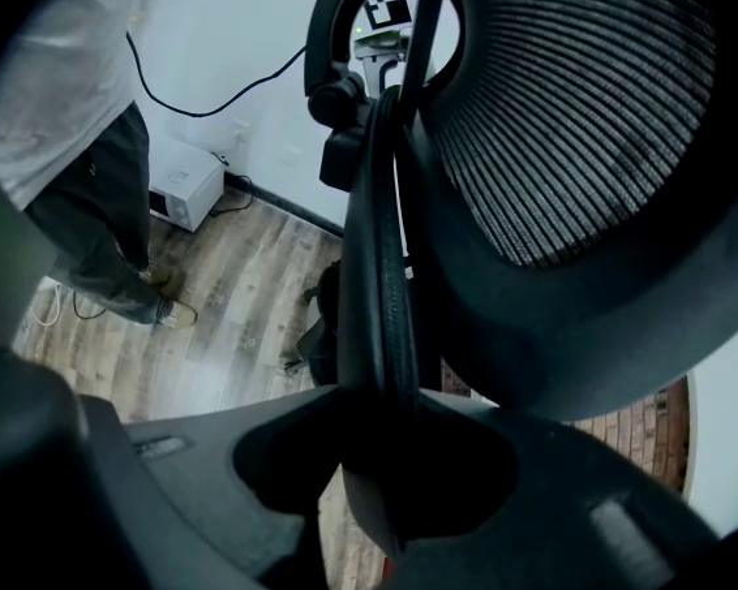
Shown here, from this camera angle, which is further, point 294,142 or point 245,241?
point 245,241

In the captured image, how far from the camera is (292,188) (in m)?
1.042

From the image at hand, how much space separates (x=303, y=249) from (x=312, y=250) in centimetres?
6.1

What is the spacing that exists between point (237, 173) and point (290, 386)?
49.01 inches

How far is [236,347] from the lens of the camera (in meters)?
0.851

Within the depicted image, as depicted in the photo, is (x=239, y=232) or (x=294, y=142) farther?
(x=239, y=232)

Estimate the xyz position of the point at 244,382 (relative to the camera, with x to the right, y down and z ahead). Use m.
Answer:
(-0.597, 0.422, 0.824)

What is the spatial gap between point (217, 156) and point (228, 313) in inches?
32.89

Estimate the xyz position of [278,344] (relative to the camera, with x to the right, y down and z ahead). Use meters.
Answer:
(-0.472, 0.260, 0.969)

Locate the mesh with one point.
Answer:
(586, 111)

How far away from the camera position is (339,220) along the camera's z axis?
126.6cm

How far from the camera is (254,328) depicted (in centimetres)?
92.4

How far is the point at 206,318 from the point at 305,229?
0.792 metres

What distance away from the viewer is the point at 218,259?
0.898 metres

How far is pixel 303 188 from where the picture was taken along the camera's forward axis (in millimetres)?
1044

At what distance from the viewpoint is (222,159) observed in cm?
78.9

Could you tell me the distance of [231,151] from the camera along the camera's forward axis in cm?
80.8
